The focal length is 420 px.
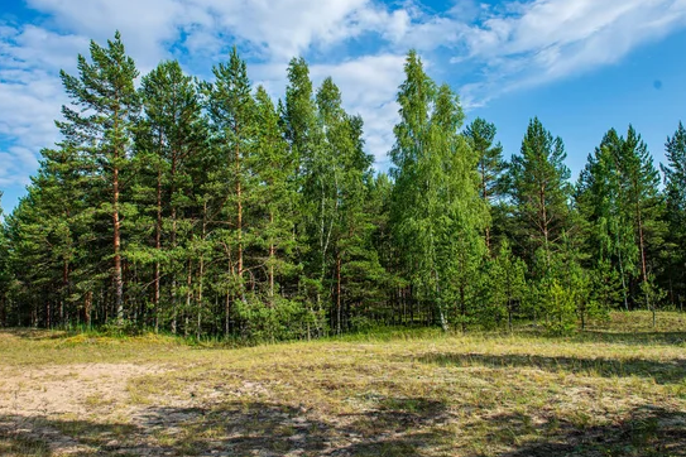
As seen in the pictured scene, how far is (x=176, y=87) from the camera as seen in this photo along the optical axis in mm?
22845

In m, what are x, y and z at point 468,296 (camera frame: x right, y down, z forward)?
(6.08, 3.28, 20.27)

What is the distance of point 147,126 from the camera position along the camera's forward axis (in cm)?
2275

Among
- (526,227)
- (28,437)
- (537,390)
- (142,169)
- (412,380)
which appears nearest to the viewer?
(28,437)

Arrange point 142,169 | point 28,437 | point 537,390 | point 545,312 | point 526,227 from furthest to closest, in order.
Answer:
point 526,227
point 142,169
point 545,312
point 537,390
point 28,437

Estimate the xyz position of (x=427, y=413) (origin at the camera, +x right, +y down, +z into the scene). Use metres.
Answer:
(1.31, 2.86, 6.45)

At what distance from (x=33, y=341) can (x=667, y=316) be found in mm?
35852

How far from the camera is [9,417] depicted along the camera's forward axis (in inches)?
275

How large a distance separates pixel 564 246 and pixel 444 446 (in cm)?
2747

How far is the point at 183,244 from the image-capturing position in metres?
24.0

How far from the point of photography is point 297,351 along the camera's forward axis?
48.9ft

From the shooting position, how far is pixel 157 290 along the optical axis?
2313cm

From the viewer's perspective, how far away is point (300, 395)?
7.94m

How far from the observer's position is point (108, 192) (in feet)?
77.1

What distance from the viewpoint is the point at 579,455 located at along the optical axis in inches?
184

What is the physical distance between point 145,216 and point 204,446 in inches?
803

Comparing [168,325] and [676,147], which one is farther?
[676,147]

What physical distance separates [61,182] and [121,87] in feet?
36.1

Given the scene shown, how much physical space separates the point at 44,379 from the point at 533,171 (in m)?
30.6

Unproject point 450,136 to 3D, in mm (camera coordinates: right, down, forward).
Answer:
(5849, -4982, 22761)

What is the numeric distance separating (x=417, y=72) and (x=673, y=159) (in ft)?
91.5

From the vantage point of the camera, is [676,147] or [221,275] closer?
[221,275]

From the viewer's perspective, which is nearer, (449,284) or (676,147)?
(449,284)
